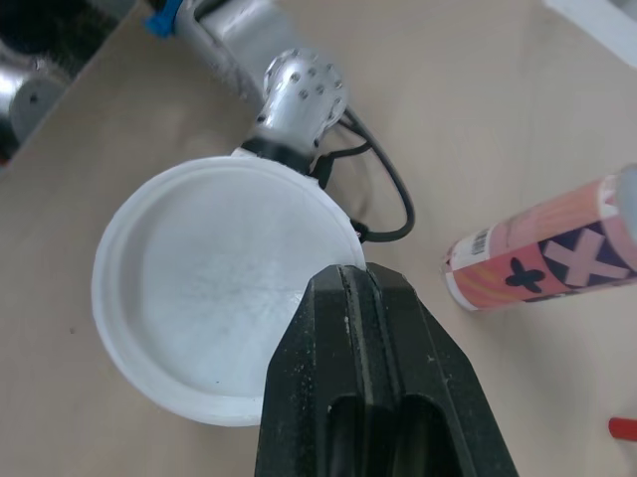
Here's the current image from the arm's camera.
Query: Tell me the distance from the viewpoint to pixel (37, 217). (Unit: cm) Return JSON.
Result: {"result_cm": 22.7}
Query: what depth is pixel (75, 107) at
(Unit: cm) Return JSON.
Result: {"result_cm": 25.3}
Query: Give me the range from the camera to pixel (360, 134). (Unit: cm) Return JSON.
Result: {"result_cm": 31.7}
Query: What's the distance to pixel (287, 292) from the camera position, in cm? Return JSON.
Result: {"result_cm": 11.4}
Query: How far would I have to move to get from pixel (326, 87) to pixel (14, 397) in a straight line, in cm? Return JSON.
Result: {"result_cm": 24.5}
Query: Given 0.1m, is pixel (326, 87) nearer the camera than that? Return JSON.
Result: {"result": false}
